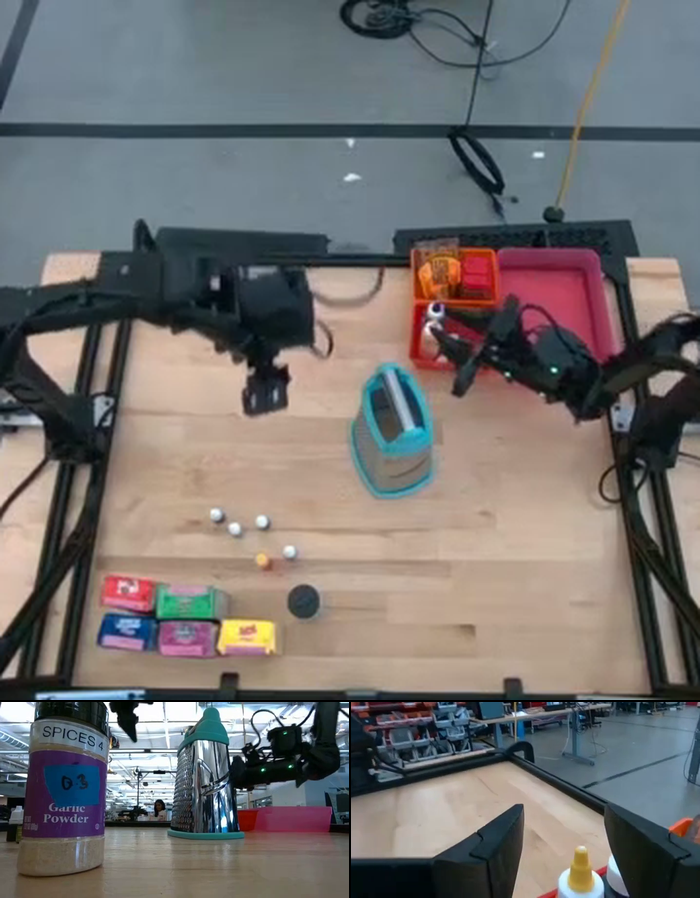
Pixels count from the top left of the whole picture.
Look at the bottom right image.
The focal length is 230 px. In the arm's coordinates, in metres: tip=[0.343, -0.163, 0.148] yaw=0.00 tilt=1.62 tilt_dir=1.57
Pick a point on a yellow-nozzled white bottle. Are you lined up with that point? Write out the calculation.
Yellow-nozzled white bottle: pixel (580, 877)
Going straight down, the gripper lands at: (566, 889)
Offset right in the image ≈ 0.008 m
Offset up in the image ≈ 0.002 m
Image right, in the arm's axes = (cos(yaw), sin(yaw)) = (cos(0.00), sin(0.00)) = (1.000, 0.000)
Image up, in the arm's axes = (-sin(yaw), cos(yaw)) = (0.000, 1.000)
Move = offset right × image right + offset up × image up = 0.008 × (1.000, 0.000) + 0.002 × (0.000, 1.000) = (0.008, 0.002) m
Goal = tip + move = (0.343, -0.163) + (0.008, 0.002) = (0.351, -0.161) m
Length of the move = √(0.008² + 0.002²) = 0.008 m
Lined up (within 0.02 m)? 0.008 < 0.02, so yes
